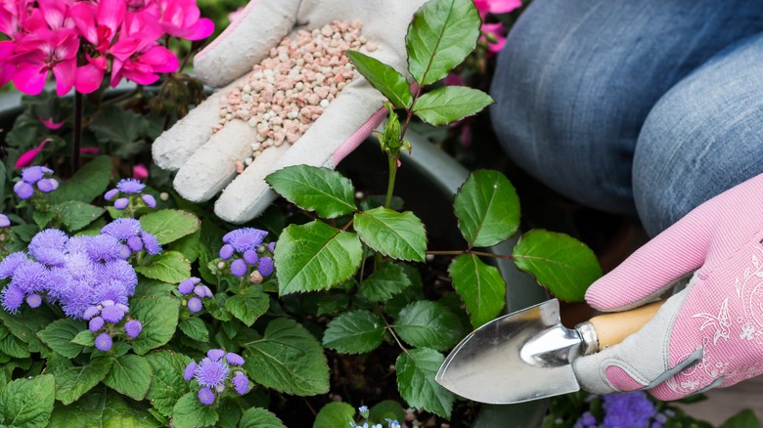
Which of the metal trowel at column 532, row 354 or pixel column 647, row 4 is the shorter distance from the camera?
metal trowel at column 532, row 354

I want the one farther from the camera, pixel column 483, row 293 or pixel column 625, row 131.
pixel column 625, row 131

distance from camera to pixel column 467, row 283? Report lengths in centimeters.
90.6

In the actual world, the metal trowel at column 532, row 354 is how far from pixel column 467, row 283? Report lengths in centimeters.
7.3

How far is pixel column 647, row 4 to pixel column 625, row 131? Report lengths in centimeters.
12.4

